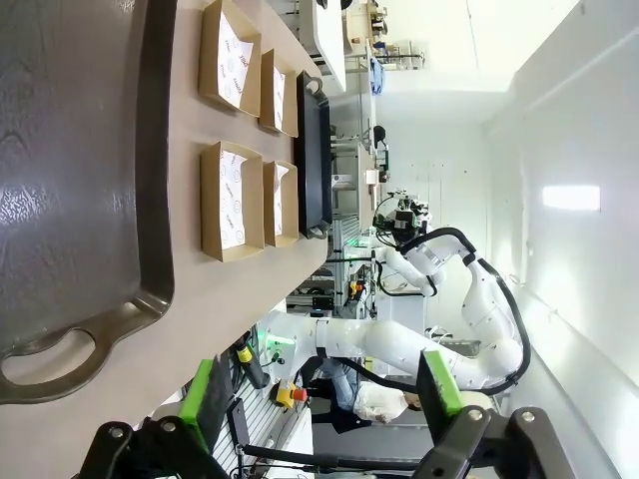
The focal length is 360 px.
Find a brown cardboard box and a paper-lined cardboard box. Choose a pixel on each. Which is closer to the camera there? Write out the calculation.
Brown cardboard box: at (212, 214), depth: about 41.0 cm
Paper-lined cardboard box: at (232, 172), depth: about 49.1 cm
Compare the depths: 41.0 < 49.1
Closer to the camera: brown cardboard box
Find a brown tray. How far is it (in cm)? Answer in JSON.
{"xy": [87, 259], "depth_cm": 24.0}
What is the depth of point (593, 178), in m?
2.22
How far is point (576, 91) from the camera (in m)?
2.31
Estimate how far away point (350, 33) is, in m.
3.80
